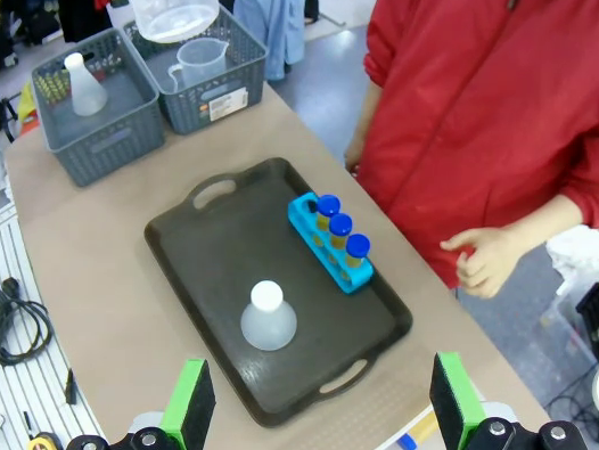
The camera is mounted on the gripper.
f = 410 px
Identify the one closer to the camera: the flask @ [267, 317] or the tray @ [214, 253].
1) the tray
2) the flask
2

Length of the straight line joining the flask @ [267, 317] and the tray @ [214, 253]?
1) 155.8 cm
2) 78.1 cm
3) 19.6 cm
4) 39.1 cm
3

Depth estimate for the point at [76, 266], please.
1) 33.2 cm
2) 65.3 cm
2

